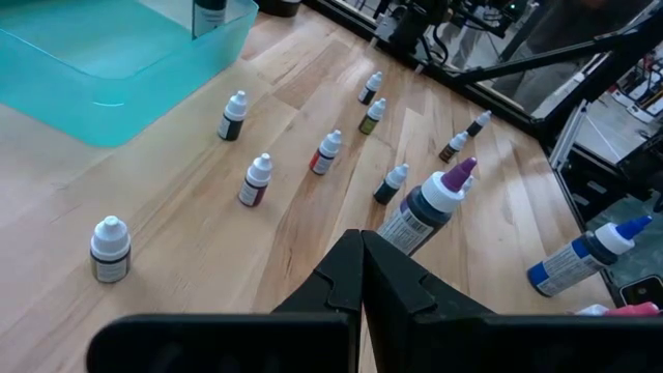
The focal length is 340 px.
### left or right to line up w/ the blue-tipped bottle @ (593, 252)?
Pretty sure it's right.

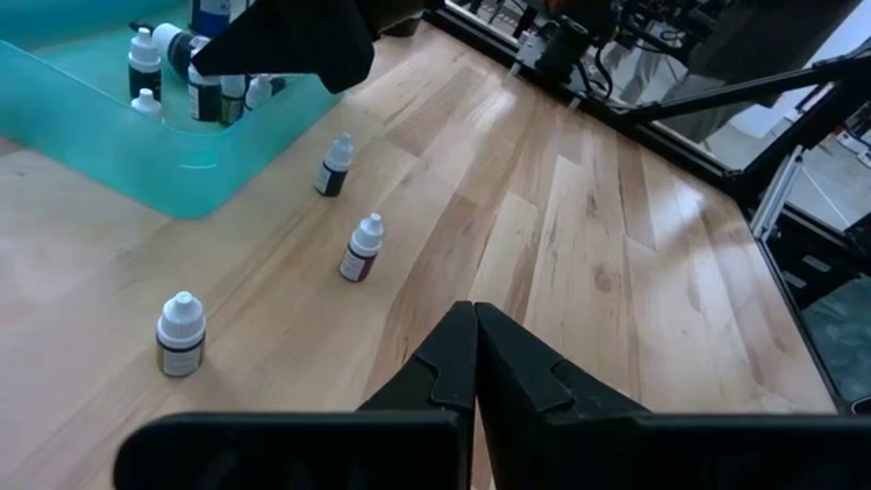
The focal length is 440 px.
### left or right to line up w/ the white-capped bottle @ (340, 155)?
Pretty sure it's left.

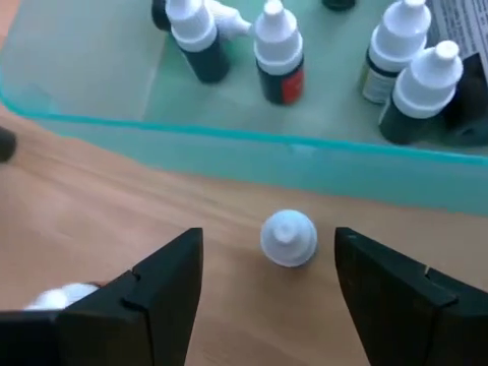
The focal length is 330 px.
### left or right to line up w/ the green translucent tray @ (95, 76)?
Pretty sure it's left.

